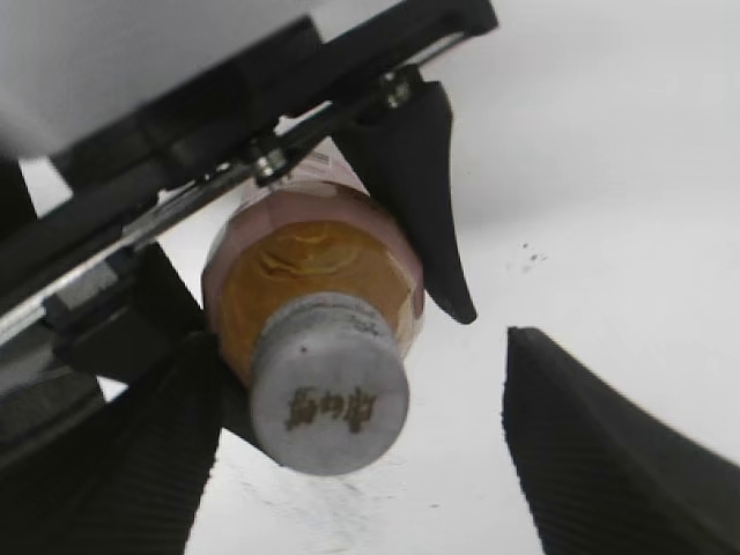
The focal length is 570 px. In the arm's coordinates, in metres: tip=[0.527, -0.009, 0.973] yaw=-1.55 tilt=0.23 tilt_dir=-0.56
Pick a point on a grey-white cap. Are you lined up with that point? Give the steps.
Grey-white cap: pixel (330, 398)
Where the gripper would land: (367, 375)
Gap right in the image ≈ -0.010 m
Gap up in the image ≈ 0.005 m, ignoring height (the point only appears below the landing spot because of the viewpoint)
Image right, in the arm's axes = (cos(yaw), sin(yaw)) = (cos(-1.55), sin(-1.55)) = (0.021, -1.000)
Image up, in the arm's axes = (-sin(yaw), cos(yaw)) = (1.000, 0.021)
Move = gap right × image right + gap up × image up = -0.010 × (0.021, -1.000) + 0.005 × (1.000, 0.021) = (0.005, 0.010) m
Goal = tip + move = (0.527, -0.009) + (0.005, 0.010) = (0.532, 0.001) m
Distance to move = √(0.005² + 0.010²) = 0.011 m
Lined up (within 0.02 m)? 0.011 < 0.02, so yes
